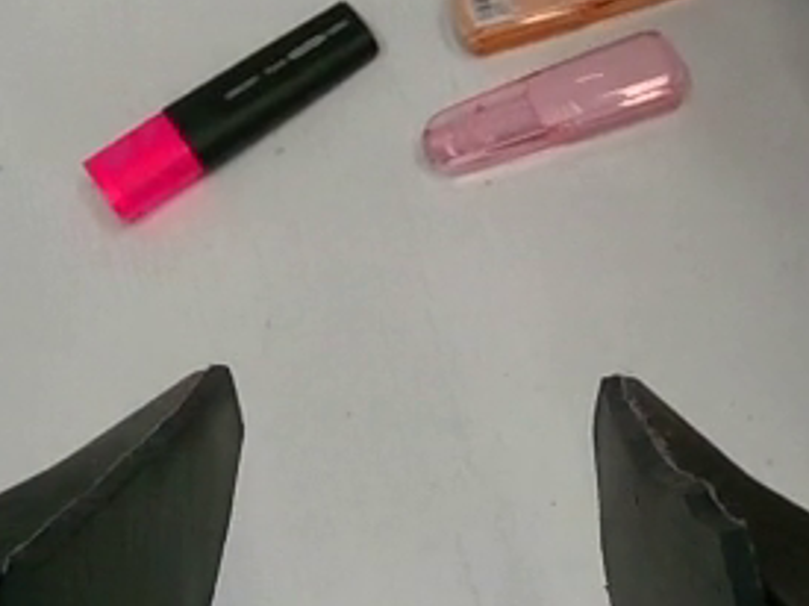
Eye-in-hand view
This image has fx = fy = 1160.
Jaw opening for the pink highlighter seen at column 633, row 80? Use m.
0.024 m
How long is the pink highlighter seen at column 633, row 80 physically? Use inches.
3.4 in
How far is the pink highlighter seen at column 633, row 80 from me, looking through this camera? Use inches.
14.4 in
